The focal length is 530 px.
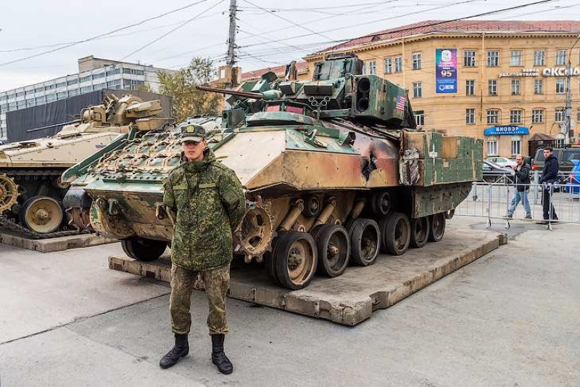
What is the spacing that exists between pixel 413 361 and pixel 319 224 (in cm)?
288

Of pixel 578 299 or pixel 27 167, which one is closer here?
pixel 578 299

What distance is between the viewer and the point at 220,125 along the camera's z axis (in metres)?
7.71

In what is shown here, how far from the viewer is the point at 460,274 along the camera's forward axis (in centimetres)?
796

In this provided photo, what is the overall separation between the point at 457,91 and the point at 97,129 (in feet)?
115

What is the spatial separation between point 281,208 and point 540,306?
328 centimetres

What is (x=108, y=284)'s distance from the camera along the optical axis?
24.6ft

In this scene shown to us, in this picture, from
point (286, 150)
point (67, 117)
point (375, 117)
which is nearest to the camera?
point (286, 150)

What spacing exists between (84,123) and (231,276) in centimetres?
892

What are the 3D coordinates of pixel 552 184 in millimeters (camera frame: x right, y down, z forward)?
(6050, -200, 12289)

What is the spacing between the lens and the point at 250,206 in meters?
5.34

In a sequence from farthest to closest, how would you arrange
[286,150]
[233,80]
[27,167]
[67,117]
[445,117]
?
[445,117]
[67,117]
[233,80]
[27,167]
[286,150]

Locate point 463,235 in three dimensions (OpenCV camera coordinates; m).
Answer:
(3.50, 0.85, 10.77)

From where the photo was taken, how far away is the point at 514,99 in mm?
43781

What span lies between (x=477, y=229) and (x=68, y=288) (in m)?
8.90

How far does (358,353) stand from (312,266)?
189 centimetres

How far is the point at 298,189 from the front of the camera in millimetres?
6004

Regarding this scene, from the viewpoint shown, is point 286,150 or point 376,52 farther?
point 376,52

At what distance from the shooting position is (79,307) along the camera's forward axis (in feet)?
21.0

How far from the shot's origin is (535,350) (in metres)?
4.88

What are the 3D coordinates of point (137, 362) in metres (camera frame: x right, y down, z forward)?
(-1.33, 1.47, 4.65)

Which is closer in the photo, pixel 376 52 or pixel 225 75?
pixel 225 75

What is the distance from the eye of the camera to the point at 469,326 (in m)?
5.55
